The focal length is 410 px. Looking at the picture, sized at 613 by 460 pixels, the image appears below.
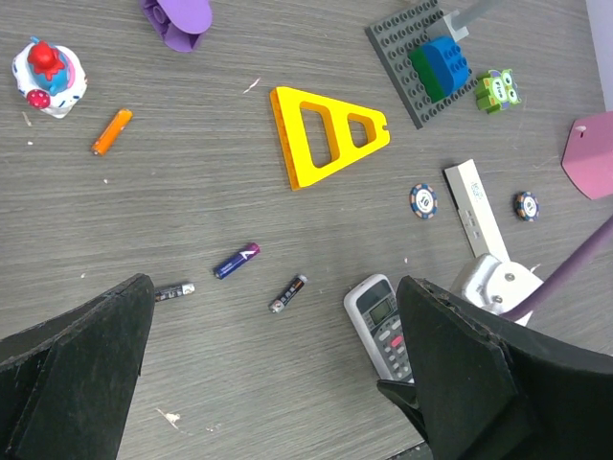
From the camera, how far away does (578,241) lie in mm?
636

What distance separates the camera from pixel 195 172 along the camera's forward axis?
1.137 feet

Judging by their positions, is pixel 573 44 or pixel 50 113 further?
pixel 573 44

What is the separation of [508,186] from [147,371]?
0.49 meters

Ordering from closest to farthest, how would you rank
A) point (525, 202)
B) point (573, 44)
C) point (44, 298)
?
point (44, 298)
point (525, 202)
point (573, 44)

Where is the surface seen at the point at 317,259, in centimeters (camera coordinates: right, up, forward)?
(1.0, -2.8, 39.7)

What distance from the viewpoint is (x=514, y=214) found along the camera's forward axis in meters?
0.56

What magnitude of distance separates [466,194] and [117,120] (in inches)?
14.79

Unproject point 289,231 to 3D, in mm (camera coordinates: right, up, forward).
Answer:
(-16, -1, 385)

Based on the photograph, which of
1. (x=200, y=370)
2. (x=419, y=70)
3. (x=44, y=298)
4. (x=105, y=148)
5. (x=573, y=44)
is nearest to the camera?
(x=44, y=298)

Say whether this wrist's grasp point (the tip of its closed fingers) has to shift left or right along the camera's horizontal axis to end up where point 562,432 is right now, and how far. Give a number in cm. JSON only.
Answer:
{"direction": "right", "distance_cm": 5.0}

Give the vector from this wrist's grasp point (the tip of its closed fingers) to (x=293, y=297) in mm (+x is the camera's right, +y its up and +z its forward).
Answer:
(-3, -43, 230)

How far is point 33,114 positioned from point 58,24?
7.6cm

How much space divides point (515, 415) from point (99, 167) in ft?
1.03

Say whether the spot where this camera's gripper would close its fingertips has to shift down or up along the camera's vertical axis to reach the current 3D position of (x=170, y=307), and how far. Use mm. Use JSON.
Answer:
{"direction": "down", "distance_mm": 42}

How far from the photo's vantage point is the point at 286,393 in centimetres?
36.4

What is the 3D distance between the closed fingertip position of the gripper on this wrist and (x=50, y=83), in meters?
0.20

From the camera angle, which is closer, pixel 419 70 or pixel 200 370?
pixel 200 370

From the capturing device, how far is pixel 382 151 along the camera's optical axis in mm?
457

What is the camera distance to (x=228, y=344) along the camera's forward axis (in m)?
0.34

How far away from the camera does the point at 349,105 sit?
1.377ft

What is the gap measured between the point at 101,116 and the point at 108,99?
0.052 feet

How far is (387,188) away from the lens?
1.489ft

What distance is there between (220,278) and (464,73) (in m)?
0.35

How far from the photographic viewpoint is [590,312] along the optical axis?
2.067ft

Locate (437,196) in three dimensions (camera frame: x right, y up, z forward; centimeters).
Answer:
(15.3, 3.9, 49.2)

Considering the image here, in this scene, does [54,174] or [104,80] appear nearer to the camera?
[54,174]
